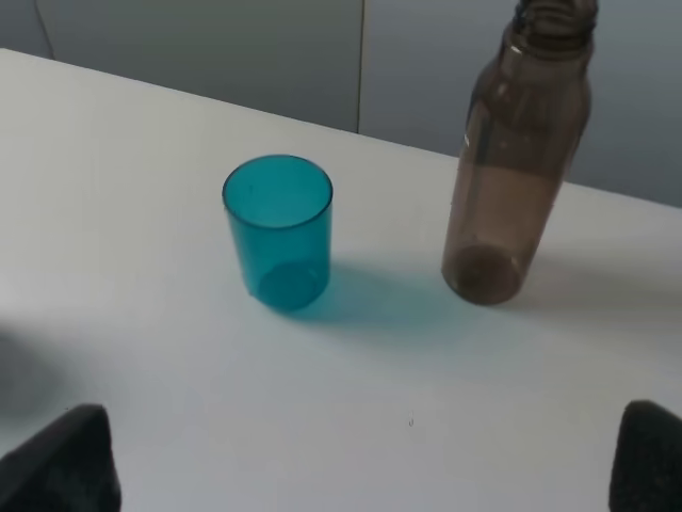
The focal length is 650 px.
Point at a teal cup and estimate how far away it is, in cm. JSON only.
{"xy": [278, 229], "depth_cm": 39.2}
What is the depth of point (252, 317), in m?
0.466
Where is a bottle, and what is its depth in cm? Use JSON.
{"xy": [518, 161], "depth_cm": 35.7}
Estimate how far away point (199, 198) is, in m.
0.532
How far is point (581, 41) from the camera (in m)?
0.311
